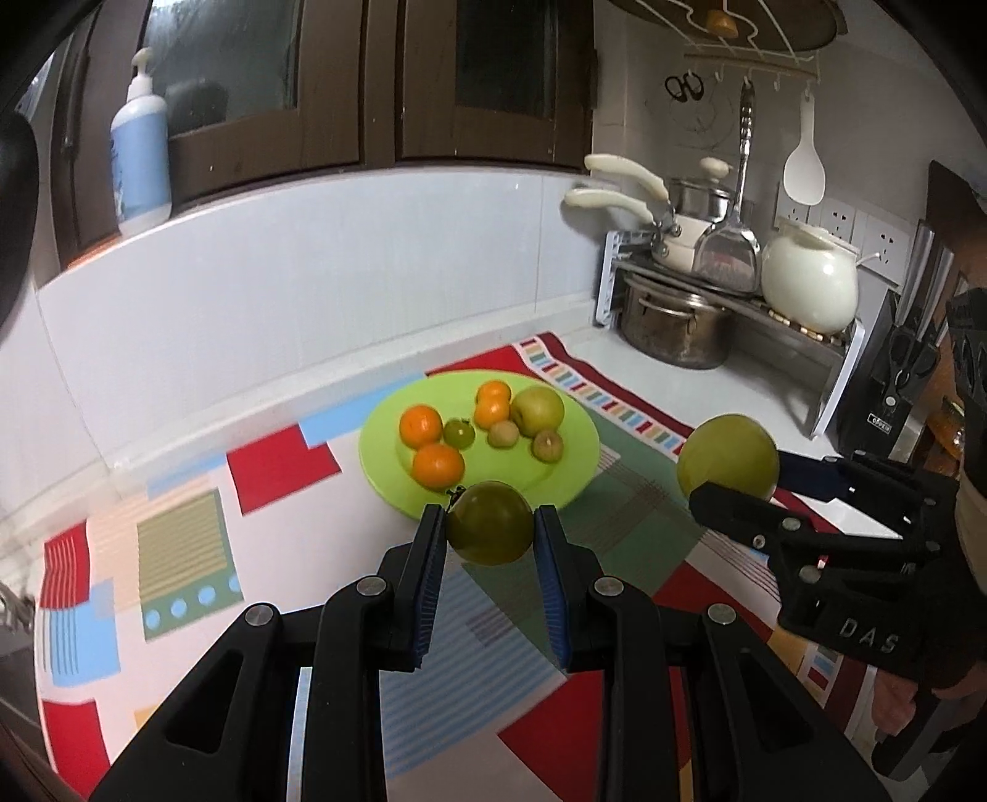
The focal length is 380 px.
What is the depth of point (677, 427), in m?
0.39
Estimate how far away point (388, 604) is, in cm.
7.5
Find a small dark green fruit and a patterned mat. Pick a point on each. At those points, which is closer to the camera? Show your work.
Small dark green fruit: pixel (489, 523), depth ≈ 11.0 cm
Patterned mat: pixel (185, 543), depth ≈ 24.0 cm
Compare the depths: 11.0 < 24.0
Closer: small dark green fruit
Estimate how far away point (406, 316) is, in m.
0.41
